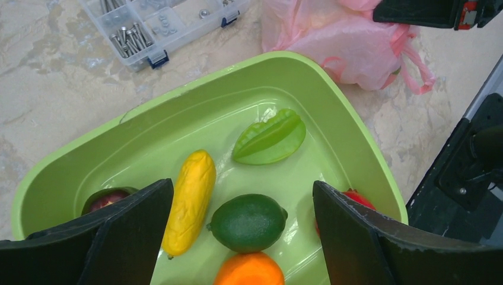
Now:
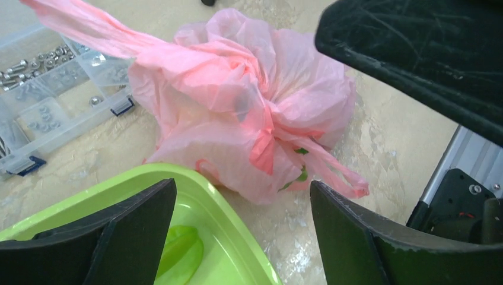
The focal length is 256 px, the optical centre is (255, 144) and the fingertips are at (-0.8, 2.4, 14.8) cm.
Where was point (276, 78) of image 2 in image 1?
out of view
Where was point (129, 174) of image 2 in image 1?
[258, 59]
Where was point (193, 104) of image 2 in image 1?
[326, 7]
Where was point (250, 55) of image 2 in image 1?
out of view
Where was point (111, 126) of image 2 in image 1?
[216, 35]
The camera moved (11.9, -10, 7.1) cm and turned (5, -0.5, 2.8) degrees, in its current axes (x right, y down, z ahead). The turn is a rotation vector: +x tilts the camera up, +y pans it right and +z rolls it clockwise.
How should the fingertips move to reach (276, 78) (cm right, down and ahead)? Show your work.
Match in image 1: out of view, so can't triangulate
Depth ≈ 20.7 cm
Right of the camera = (x - centre x) · depth / focal length = (276 - 255) · 20.7 / 256 = 1.7 cm
Down from the camera = (y - centre y) · depth / focal length = (78 - 144) · 20.7 / 256 = -5.3 cm
From the fingertips = (right, down, depth) - fingertips = (1.7, -5.3, 20.7) - (-0.8, 2.4, 14.8) = (2.5, -7.7, 5.9) cm
Between the fingers? no
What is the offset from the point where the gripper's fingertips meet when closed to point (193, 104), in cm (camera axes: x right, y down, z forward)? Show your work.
Match in image 1: (326, 7)
Lens distortion: small
Without the rotation = (326, 7) rotated by (-5, 0.5, -2.8) degrees = (319, 31)
Disparity in x = 319 - 193 = 126 px
Pixels from centre = 319 - 255 = 64 px
Depth = (focal length · move right - pixels from centre · move ahead) / disparity = (256 · 11.9 - 64 · 7.1) / 126 = (3046.4 - 454.4) / 126 = 2592 / 126 = 20.6 cm
Right of the camera = (x - centre x) · depth / focal length = (193 - 255) · 20.6 / 256 = -5.0 cm
Down from the camera = (y - centre y) · depth / focal length = (104 - 144) · 20.6 / 256 = -3.2 cm
From the fingertips = (right, down, depth) - fingertips = (-5.0, -3.2, 20.6) - (-0.8, 2.4, 14.8) = (-4.2, -5.6, 5.8) cm
Between the fingers? no
